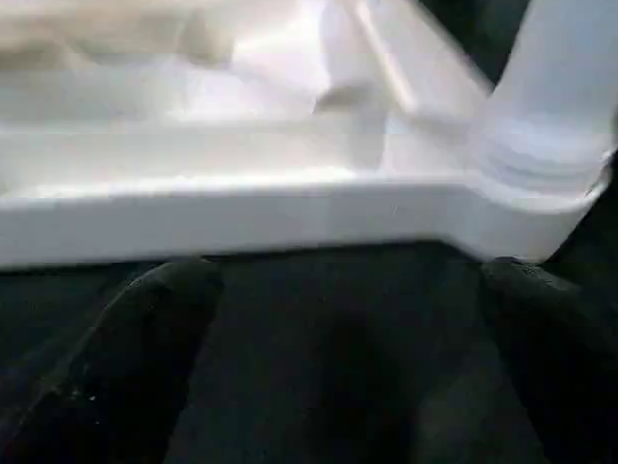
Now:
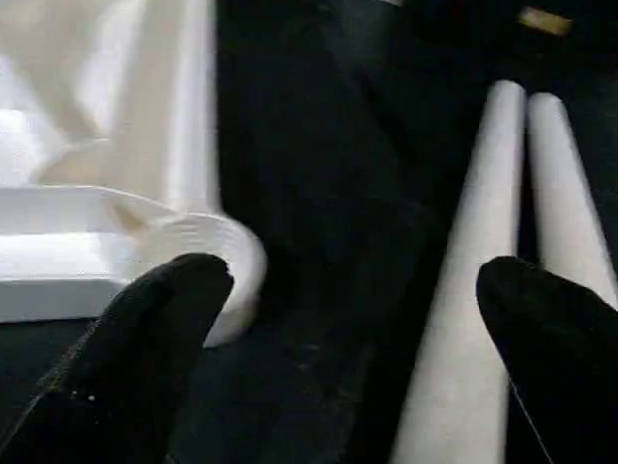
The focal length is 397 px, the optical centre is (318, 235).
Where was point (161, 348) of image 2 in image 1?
on the gripper
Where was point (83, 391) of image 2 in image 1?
on the gripper
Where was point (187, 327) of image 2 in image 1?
on the gripper
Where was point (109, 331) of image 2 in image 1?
on the gripper
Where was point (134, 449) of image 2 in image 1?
on the gripper
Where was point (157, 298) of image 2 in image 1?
on the gripper
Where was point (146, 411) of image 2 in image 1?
on the gripper
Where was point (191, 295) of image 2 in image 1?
on the gripper
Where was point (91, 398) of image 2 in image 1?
on the gripper
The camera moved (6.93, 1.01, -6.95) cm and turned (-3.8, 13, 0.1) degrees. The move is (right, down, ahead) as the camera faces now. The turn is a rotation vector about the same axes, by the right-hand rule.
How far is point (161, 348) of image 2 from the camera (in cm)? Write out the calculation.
In image 1: it moves with the camera, so can't triangulate
Estimated depth ≈ 6.9 cm
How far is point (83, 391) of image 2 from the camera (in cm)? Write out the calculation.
In image 1: it moves with the camera, so can't triangulate
Estimated depth ≈ 5.3 cm
